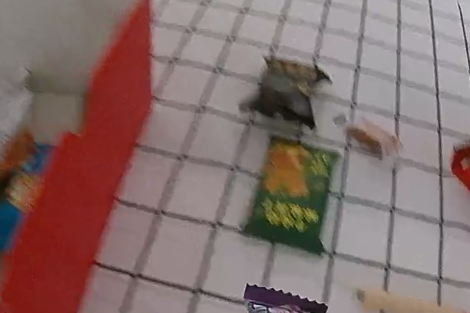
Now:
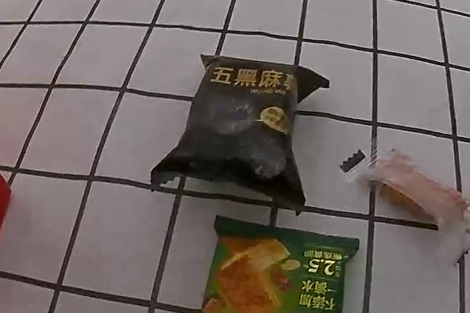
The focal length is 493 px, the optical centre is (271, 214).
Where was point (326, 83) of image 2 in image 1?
[330, 81]
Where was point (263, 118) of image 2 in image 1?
[299, 87]
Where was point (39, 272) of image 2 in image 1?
[170, 149]
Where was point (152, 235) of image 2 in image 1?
[235, 139]
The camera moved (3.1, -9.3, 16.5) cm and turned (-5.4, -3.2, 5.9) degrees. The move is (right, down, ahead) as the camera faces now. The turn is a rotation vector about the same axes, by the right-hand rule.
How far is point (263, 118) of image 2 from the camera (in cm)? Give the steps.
Same point in image 1: (299, 87)
Lens distortion: small
Corrected for the turn = (299, 87) rotated by (5.4, 3.2, -5.9) degrees = (312, 32)
Disparity in y = 32 − 118 = -86 px
Pixels from centre = 32 − 214 = -182 px
Depth = (focal length × move down − pixels from centre × move ahead) ÷ disparity = (493 × (-9.3) − (-182) × 16.5) ÷ (-86) = (-4584.9 − (-3003)) ÷ (-86) = -1581.9 ÷ (-86) = 18.4 cm
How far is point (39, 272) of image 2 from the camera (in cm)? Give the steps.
Same point in image 1: (170, 149)
Lens distortion: too large to triangulate
Estimated depth ≈ 17.4 cm
